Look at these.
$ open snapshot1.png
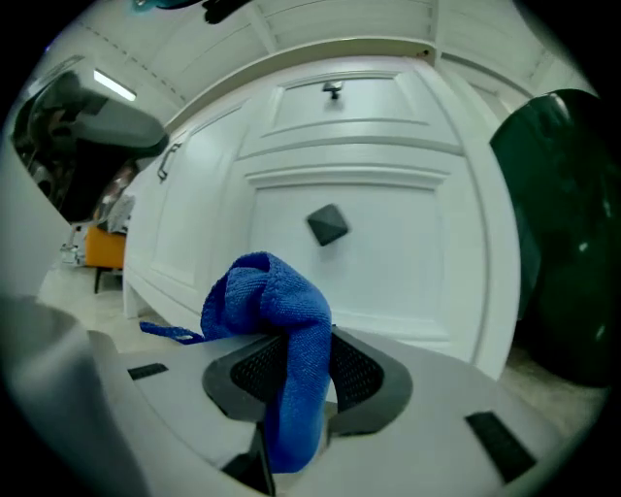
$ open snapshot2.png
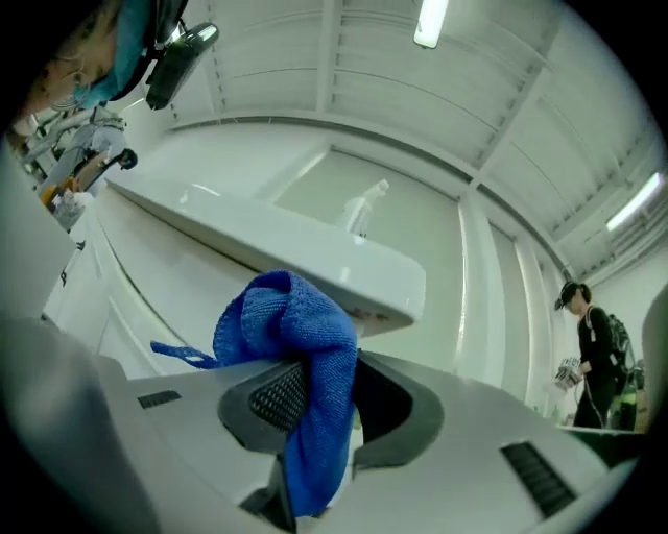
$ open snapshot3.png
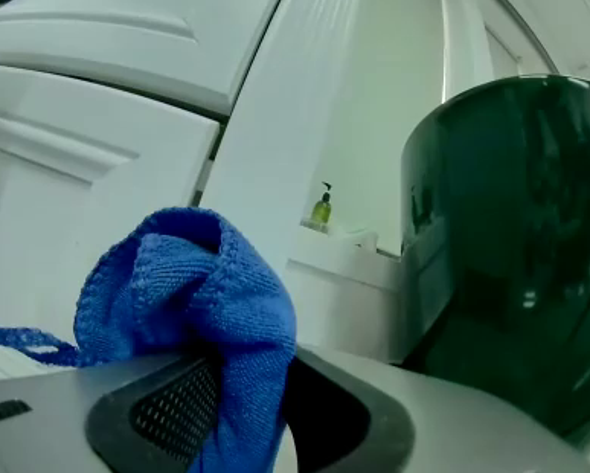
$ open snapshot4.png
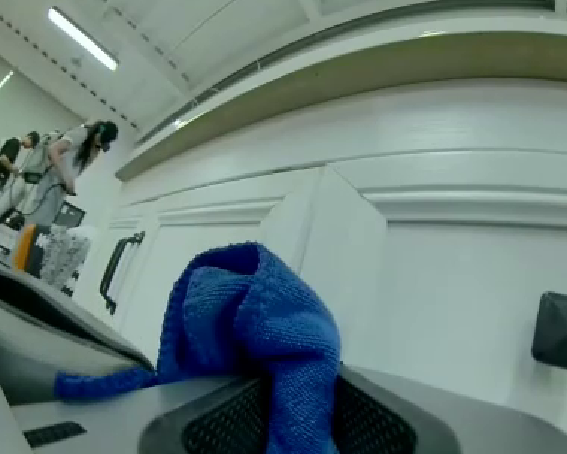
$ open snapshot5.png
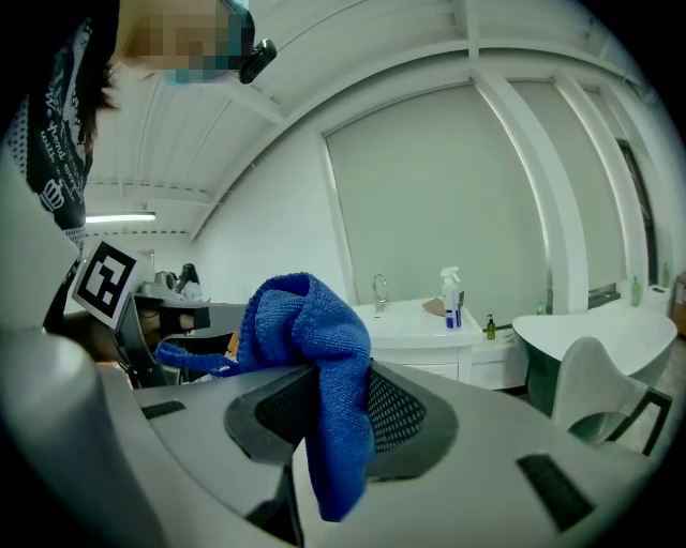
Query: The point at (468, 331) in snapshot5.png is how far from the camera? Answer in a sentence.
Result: The camera is separated from the point at (468, 331) in snapshot5.png by 46.7 centimeters.
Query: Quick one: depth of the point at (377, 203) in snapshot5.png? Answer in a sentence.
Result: The point at (377, 203) in snapshot5.png lies at roughly 120.4 centimeters from the camera.
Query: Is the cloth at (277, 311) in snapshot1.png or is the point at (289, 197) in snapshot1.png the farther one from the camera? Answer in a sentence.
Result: Ranking the cloth at (277, 311) in snapshot1.png and the point at (289, 197) in snapshot1.png by depth, the farther comes out as the point at (289, 197) in snapshot1.png.
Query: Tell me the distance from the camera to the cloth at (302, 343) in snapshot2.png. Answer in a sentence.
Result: The camera is separated from the cloth at (302, 343) in snapshot2.png by 7.7 centimeters.
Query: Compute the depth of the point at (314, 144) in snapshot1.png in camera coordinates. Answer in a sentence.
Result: As far as I can tell, the point at (314, 144) in snapshot1.png is 14.8 centimeters from the camera.
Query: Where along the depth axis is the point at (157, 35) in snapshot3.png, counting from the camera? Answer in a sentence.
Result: The z-distance from the camera to the point at (157, 35) in snapshot3.png is 8.5 centimeters.
